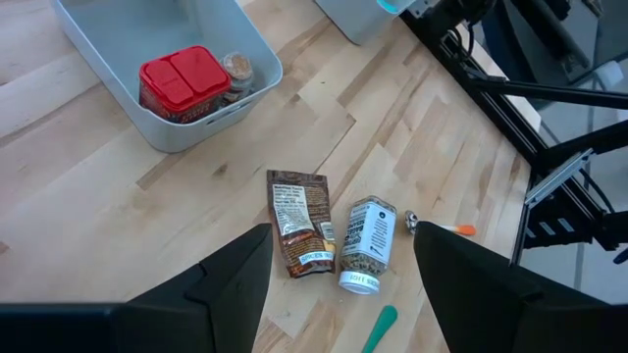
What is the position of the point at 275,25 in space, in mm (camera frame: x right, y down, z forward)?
(-59, -218, 445)

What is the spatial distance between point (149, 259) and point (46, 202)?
0.307 ft

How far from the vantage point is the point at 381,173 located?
0.455 meters

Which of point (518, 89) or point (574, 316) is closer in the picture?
point (574, 316)

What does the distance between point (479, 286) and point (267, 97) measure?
36.6cm

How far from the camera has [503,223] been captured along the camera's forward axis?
0.564 metres

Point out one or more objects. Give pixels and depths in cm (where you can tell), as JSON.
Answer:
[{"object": "worktop", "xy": [98, 226], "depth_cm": 27.2}, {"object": "red-lidded container", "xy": [186, 80], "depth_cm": 26.1}, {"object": "brown packet", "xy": [298, 221], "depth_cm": 35.3}, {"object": "grey bin", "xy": [221, 120]}]

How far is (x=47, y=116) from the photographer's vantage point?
0.918 ft

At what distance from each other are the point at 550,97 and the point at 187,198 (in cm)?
63.2

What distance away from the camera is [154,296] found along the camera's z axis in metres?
0.061

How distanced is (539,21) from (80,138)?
3.661ft

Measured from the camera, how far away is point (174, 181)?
1.031 feet

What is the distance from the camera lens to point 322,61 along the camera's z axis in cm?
46.7

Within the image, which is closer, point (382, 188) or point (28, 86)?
point (28, 86)

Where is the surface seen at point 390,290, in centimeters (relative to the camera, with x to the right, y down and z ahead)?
(9.2, 14.0, 39.9)

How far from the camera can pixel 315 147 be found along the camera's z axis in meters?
0.412

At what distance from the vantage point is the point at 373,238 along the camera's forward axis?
35.8 centimetres

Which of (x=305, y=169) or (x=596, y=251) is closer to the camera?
(x=305, y=169)
